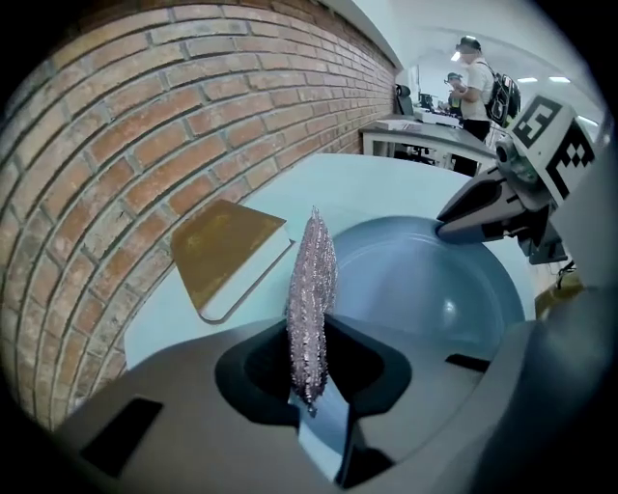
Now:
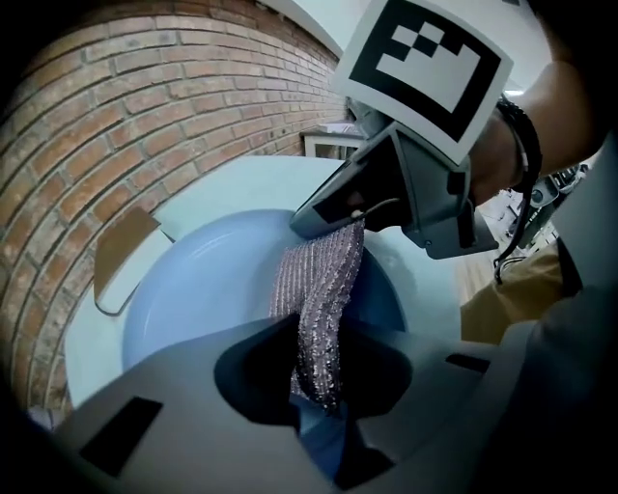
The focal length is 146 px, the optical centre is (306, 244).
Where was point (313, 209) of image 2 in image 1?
[479, 227]
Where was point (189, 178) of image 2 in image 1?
[270, 173]
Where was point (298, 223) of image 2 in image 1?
[453, 234]
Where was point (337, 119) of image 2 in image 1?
[386, 113]
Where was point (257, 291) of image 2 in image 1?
[418, 295]
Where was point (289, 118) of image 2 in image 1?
[350, 114]
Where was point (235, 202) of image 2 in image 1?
[345, 202]
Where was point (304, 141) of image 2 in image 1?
[362, 138]
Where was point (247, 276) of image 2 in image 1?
[404, 281]
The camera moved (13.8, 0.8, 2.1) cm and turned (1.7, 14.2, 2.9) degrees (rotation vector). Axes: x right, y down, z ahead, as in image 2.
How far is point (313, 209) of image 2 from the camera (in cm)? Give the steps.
Match in image 1: (479, 227)
Lens distortion: too large to triangulate
Depth by eye ≈ 11.2 cm
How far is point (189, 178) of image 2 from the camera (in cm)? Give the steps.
Match in image 1: (270, 173)
Lens distortion: too large to triangulate
Depth by eye ≈ 34.9 cm
